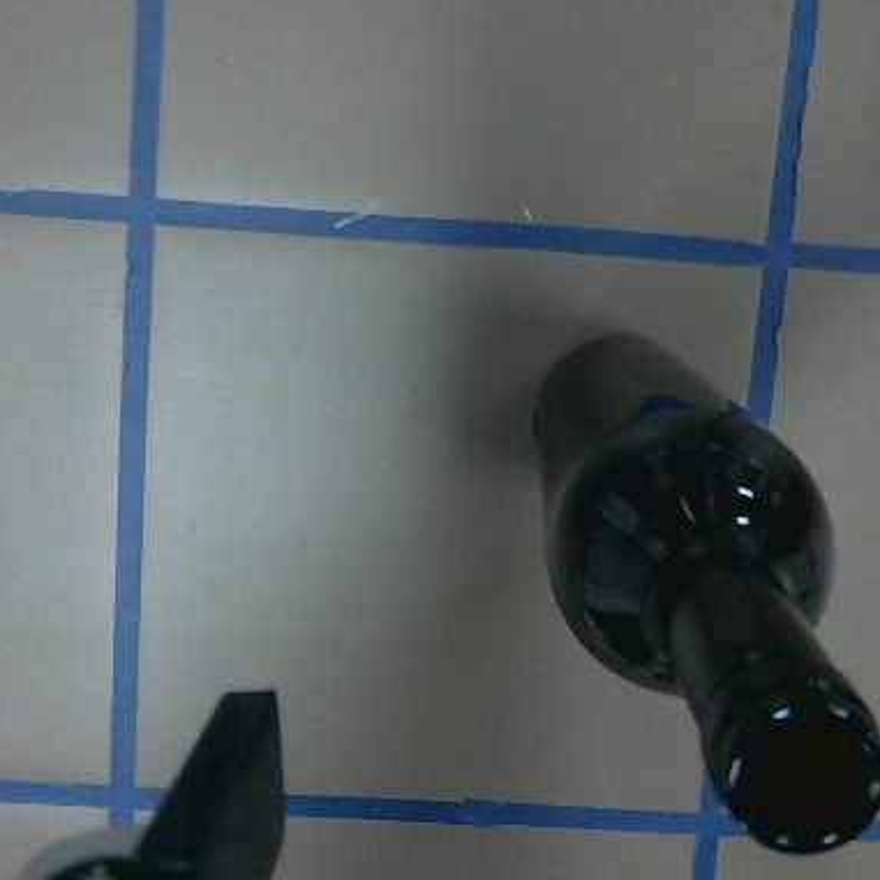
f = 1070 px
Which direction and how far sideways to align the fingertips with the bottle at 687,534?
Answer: Right 1.0 in.
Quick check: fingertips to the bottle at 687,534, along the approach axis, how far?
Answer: 3.3 in.
